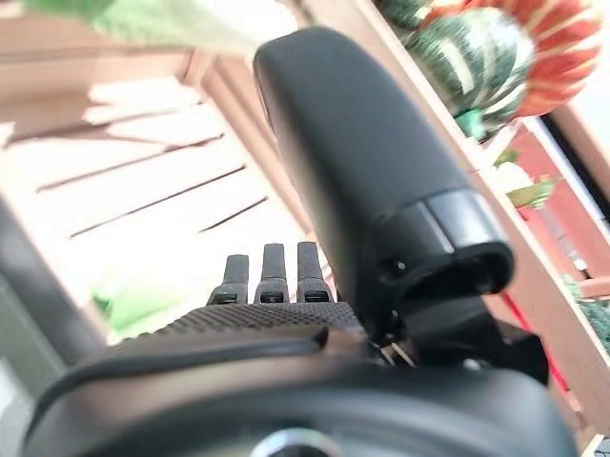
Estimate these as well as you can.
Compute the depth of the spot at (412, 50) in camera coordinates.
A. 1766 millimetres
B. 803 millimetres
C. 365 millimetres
C. 365 millimetres
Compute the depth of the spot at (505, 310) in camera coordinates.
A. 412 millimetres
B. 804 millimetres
A. 412 millimetres
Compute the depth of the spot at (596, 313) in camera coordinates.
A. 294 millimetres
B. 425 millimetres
B. 425 millimetres
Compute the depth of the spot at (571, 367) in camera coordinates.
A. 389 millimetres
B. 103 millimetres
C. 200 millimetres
A. 389 millimetres
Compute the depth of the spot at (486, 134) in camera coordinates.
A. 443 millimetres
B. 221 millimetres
A. 443 millimetres
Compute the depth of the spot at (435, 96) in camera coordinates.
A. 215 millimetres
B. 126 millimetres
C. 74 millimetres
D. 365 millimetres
D. 365 millimetres
